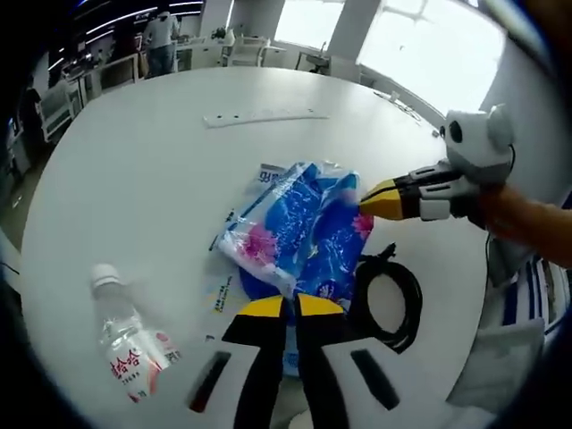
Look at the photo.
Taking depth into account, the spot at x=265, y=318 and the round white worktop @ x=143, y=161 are 26.2 centimetres apart.
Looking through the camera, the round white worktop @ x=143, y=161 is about 20.0 centimetres away.
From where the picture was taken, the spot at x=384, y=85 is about 182.9 centimetres away.
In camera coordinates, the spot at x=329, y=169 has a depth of 20.1 centimetres.
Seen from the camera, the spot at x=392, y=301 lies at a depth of 16.8 centimetres.
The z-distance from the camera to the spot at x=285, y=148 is 28.5 centimetres.
